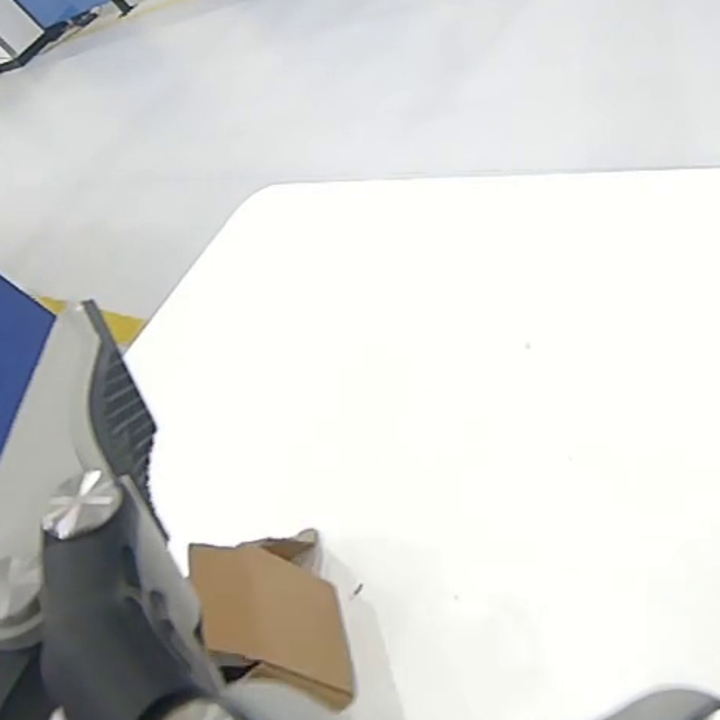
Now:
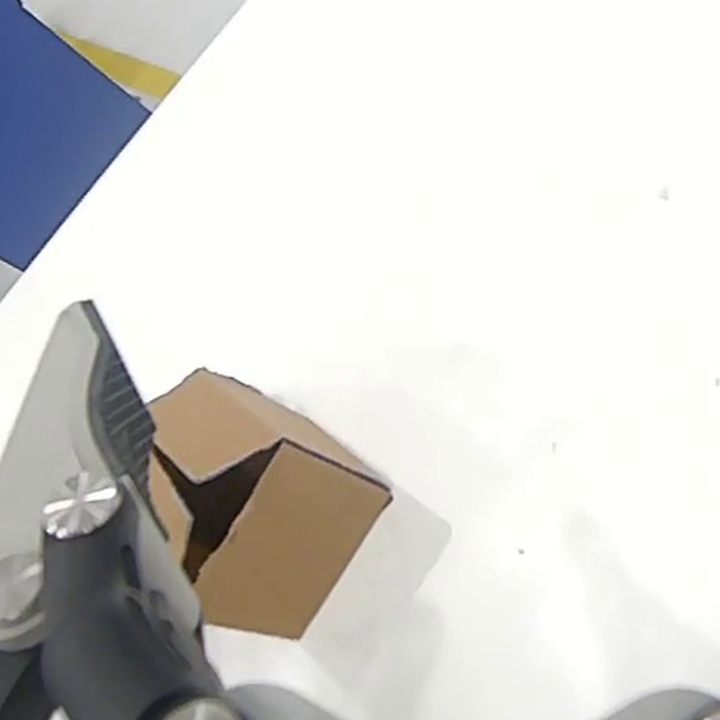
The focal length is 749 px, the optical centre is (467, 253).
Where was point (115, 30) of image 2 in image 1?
[54, 278]
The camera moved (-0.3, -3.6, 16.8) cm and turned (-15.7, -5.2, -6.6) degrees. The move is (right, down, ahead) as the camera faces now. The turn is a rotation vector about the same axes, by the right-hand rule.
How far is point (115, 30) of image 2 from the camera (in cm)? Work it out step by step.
In image 1: (54, 278)
Lens distortion: too large to triangulate
Estimated depth ≈ 276.7 cm
